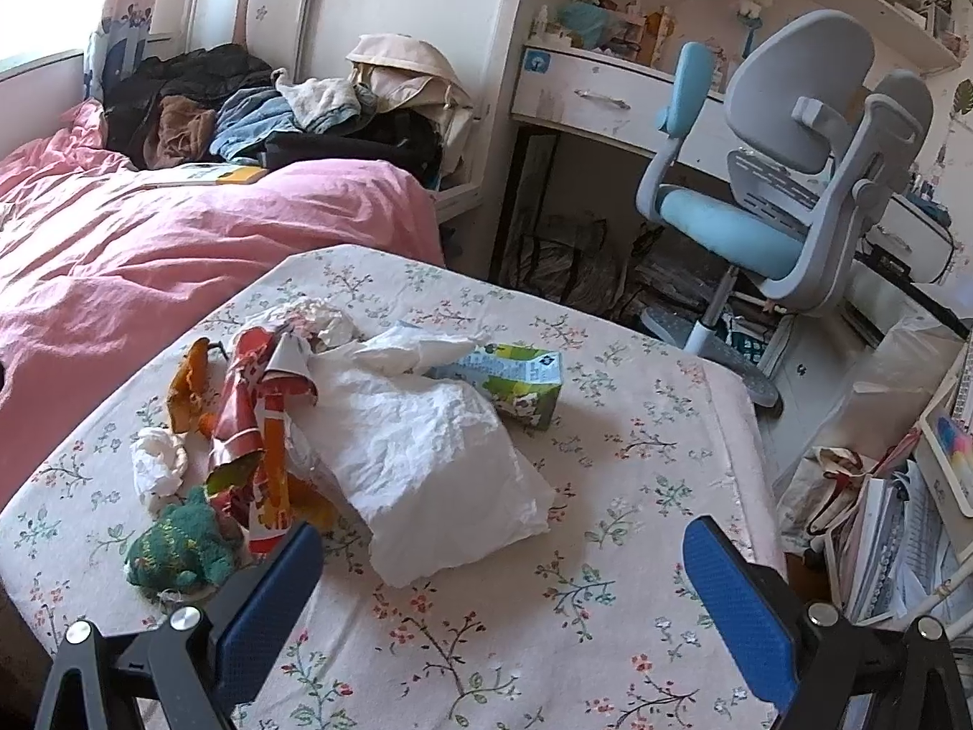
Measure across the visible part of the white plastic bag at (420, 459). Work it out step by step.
Physical span ≈ 13.2 cm
Edges: (358, 341), (474, 561)
Apparent span = sqrt((474 - 358)^2 + (561 - 341)^2) = 249 px
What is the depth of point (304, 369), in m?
0.199
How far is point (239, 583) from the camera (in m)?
0.074
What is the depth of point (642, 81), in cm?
76.2
